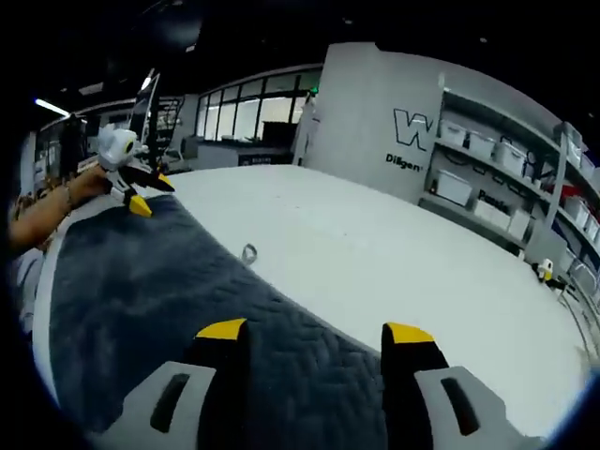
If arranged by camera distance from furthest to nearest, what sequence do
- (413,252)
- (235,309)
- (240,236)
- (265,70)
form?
(265,70) → (413,252) → (240,236) → (235,309)

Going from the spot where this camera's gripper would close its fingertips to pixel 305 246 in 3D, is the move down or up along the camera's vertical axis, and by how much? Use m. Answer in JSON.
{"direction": "up", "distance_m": 0.035}

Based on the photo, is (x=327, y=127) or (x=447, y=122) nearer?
(x=447, y=122)

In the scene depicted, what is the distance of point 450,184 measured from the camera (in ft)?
5.28

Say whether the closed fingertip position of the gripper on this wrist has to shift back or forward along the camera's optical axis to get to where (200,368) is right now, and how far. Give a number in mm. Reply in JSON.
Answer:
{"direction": "back", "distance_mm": 62}

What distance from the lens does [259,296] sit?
0.21 m

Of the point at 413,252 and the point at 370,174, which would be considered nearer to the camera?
the point at 413,252

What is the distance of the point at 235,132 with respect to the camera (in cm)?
442.7

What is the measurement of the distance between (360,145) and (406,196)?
89.8 cm

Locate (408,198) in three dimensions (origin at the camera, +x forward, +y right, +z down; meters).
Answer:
(2.274, 1.244, -0.448)

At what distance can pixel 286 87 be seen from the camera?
329.9 centimetres

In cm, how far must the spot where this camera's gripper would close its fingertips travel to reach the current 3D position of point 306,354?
5.9

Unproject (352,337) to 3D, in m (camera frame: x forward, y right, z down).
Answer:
(0.176, 0.043, 0.105)

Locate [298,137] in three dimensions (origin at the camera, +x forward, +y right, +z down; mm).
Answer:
(2374, -151, -1257)

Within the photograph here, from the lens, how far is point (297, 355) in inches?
5.89

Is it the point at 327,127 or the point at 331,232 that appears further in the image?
the point at 327,127

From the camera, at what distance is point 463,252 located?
0.43 metres

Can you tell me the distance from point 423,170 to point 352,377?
2.51 m

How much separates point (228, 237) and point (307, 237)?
5.49 inches

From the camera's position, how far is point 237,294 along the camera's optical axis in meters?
0.20

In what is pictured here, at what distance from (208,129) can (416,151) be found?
5921 mm

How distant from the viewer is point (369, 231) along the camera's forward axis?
1.419 ft

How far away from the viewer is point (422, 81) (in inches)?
64.94

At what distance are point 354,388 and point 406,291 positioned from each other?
17.5 centimetres

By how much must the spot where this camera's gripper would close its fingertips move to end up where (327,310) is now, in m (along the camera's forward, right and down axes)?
(0.080, 0.008, 0.030)

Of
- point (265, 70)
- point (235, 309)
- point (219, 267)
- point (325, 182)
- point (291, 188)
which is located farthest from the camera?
point (265, 70)

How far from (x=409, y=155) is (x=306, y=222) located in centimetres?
230.6
